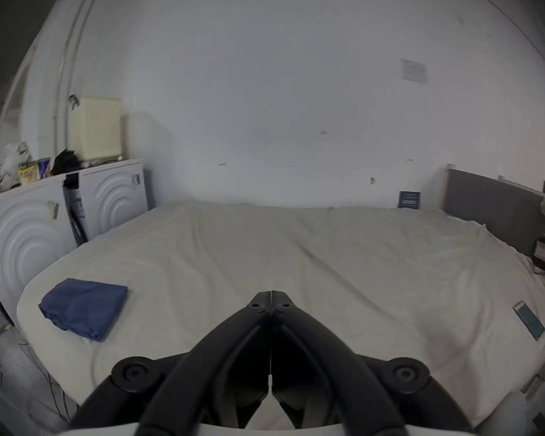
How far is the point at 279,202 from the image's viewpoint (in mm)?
1257

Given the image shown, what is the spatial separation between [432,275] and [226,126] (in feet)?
4.279

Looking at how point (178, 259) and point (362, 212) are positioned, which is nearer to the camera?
point (178, 259)

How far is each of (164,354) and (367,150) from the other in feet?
4.349

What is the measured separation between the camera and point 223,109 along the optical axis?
3.623ft

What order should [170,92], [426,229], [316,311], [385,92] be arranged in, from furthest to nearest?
1. [170,92]
2. [385,92]
3. [426,229]
4. [316,311]

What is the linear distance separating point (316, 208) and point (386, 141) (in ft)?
2.093

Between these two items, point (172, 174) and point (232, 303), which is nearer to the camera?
point (232, 303)

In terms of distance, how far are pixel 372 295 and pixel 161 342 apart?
498 mm

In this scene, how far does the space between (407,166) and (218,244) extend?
124.4 cm

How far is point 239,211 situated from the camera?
106.7 centimetres

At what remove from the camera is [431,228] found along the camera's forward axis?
0.772 metres

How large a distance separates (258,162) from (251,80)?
1.768 ft

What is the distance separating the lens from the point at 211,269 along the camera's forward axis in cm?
54.8

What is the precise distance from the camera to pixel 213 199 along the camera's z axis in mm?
1313

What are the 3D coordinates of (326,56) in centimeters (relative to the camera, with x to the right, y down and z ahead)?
(34.4, -99.8, 91.1)

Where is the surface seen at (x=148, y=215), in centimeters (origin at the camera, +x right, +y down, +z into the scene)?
(-72.3, -0.5, 98.9)

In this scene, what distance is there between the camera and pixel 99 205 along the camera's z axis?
80.0 cm

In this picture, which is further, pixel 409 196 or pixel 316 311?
pixel 409 196

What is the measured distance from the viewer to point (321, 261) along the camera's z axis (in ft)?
1.954

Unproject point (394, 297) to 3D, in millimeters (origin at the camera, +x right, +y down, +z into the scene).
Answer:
(317, 211, 419)

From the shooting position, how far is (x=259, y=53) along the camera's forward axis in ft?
3.113

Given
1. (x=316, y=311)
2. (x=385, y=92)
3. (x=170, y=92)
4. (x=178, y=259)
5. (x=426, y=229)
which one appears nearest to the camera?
(x=316, y=311)
